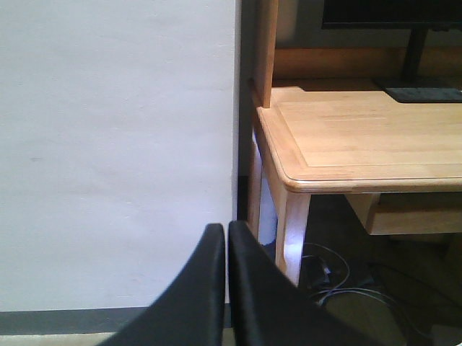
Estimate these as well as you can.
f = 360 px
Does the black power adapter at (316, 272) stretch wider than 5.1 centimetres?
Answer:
yep
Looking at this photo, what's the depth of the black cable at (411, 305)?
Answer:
110.2 centimetres
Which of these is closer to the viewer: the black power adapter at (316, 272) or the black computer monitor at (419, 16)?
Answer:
the black computer monitor
